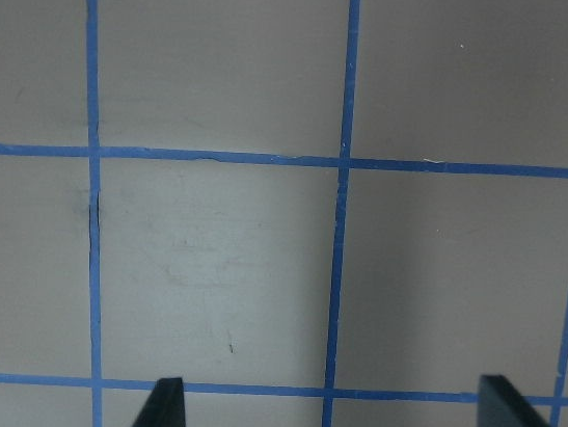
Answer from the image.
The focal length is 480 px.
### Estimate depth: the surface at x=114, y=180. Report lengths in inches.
Somewhere near 18.4 in.

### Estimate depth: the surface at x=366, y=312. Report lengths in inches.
Somewhere near 19.1 in.

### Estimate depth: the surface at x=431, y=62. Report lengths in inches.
Somewhere near 17.6 in.

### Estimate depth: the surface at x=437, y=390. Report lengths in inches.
Somewhere near 19.6 in.

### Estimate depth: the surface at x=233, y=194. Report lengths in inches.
Somewhere near 18.5 in.

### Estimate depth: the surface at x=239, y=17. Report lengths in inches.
Somewhere near 17.5 in.

